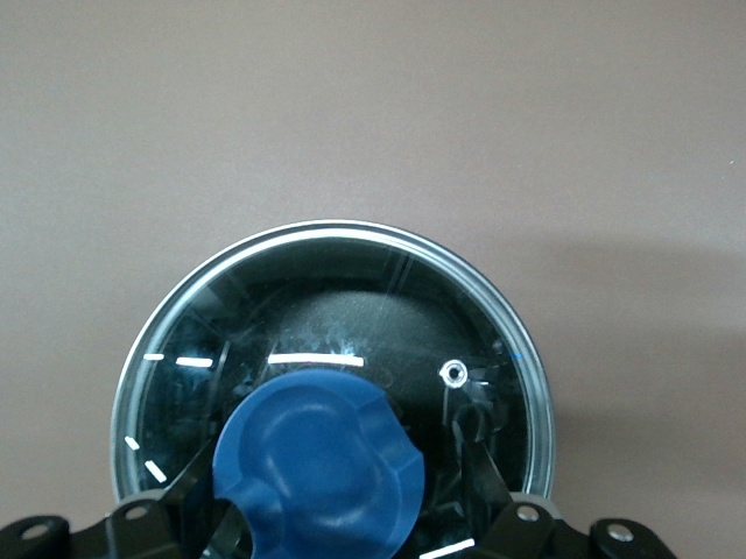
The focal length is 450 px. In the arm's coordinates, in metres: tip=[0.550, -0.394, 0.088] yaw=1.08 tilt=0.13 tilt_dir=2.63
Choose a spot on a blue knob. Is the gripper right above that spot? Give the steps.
Blue knob: pixel (322, 460)
Spot straight below the gripper: (348, 455)
Gap right in the picture ≈ -0.006 m
Gap up in the picture ≈ 0.008 m
Picture right, in the arm's axes = (cos(yaw), sin(yaw)) = (cos(1.08), sin(1.08)) = (0.471, 0.882)
Picture up, in the arm's axes = (-sin(yaw), cos(yaw)) = (-0.882, 0.471)
Move = gap right × picture right + gap up × picture up = -0.006 × (0.471, 0.882) + 0.008 × (-0.882, 0.471) = (-0.010, -0.002) m
Target = tip + move = (0.550, -0.394) + (-0.010, -0.002) = (0.540, -0.396) m
Length of the move = √((-0.010)² + (-0.002)²) = 0.010 m
Lined up (within 0.02 m)? 0.010 < 0.02, so yes
